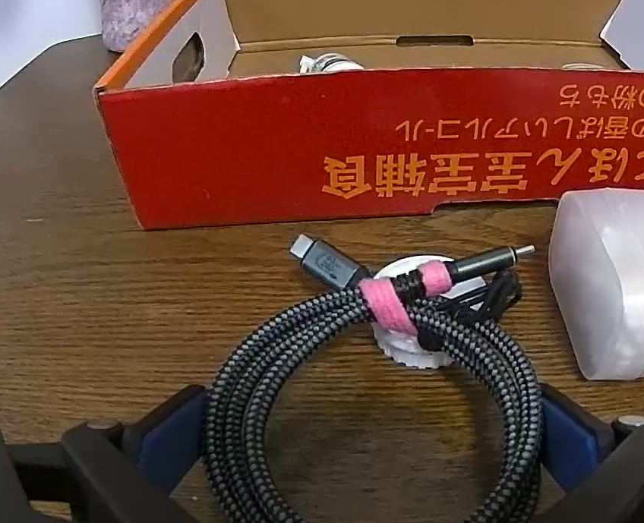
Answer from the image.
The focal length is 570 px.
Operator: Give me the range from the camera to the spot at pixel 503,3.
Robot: 15.1 inches
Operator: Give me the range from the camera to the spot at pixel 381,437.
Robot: 6.5 inches
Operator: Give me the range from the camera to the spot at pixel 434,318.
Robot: 5.9 inches
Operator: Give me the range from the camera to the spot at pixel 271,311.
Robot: 8.3 inches
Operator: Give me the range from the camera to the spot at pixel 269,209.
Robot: 9.6 inches
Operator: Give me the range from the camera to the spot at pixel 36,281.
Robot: 9.3 inches
